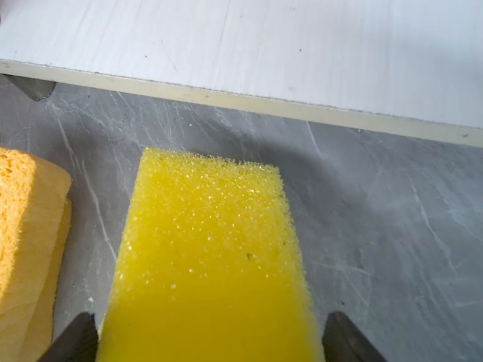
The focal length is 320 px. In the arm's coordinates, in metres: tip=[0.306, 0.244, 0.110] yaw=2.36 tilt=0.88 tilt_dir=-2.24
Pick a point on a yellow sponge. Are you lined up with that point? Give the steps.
Yellow sponge: pixel (203, 265)
Going straight down, the gripper lands at: (213, 327)
Gap right in the picture: about -0.004 m
Gap up in the picture: about 0.017 m
Picture right, in the arm's axes = (cos(yaw), sin(yaw)) = (cos(2.36), sin(2.36)) = (-0.710, 0.704)
Picture up, in the arm's axes = (-sin(yaw), cos(yaw)) = (-0.704, -0.710)
Move = gap right * picture right + gap up * picture up = -0.004 * (-0.710, 0.704) + 0.017 * (-0.704, -0.710) = (-0.009, -0.015) m
Goal = tip + move = (0.306, 0.244) + (-0.009, -0.015) = (0.297, 0.229) m
Distance to move = sqrt((-0.009)^2 + (-0.015)^2) = 0.017 m
Lined up (within 0.02 m)? 0.017 < 0.02, so yes
